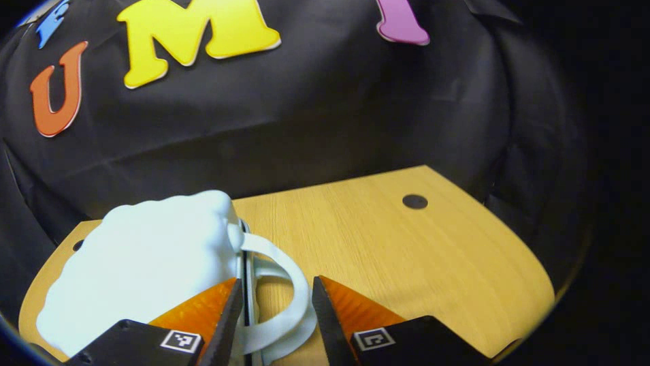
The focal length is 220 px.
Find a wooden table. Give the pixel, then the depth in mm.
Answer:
(425, 262), 287 mm

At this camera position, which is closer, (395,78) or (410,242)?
(410,242)

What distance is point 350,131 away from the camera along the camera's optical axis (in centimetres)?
46.1

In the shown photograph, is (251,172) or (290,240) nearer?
(290,240)

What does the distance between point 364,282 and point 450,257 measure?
15.1 cm

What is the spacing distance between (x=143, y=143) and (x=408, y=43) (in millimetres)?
666

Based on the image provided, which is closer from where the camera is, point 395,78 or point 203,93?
point 203,93

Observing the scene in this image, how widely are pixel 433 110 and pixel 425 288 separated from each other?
1.531ft

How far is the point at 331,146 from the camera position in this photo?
18.50 inches

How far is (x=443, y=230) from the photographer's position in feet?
1.124

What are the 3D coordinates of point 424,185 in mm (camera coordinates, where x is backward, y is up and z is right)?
(-478, -6, 239)

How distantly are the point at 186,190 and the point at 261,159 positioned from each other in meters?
0.202

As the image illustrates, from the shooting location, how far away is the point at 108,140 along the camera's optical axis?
305 millimetres

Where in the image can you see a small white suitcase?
(147, 268)

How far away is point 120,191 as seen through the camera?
367 millimetres

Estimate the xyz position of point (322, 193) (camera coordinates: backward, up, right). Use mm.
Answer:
(-475, -25, -5)

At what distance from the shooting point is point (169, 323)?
0.204 feet

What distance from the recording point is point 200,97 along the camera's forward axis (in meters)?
0.341

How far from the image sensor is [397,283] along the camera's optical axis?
0.260 m
